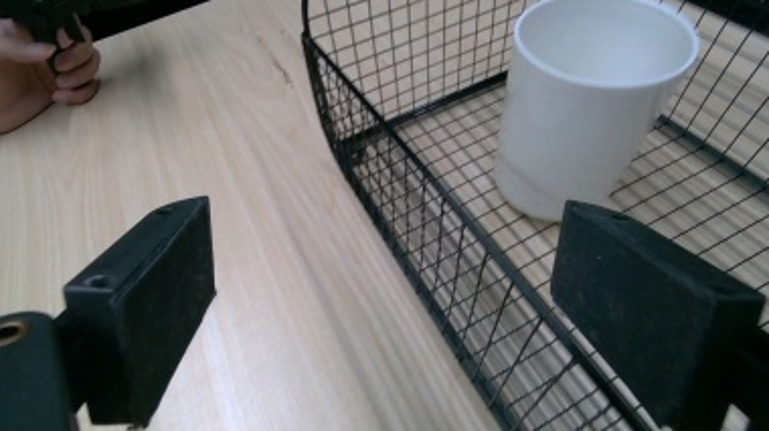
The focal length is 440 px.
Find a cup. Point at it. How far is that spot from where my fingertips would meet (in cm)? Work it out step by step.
Where the fingertips would meet: at (374, 213), depth ≈ 11.2 cm
Cup: at (587, 98), depth ≈ 17.6 cm
Ahead = object depth - fingertip depth = 17.6 - 11.2 = 6.4 cm
Right of the fingertips ≈ 9.1 cm
Down from the fingertips ≈ -4.3 cm
Distance = √(ahead² + right² + down²) = √(6.4² + 9.1² + (-4.3)²) = 11.9 cm
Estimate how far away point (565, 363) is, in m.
0.213
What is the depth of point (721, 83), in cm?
31.1
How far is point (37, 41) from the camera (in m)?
0.344
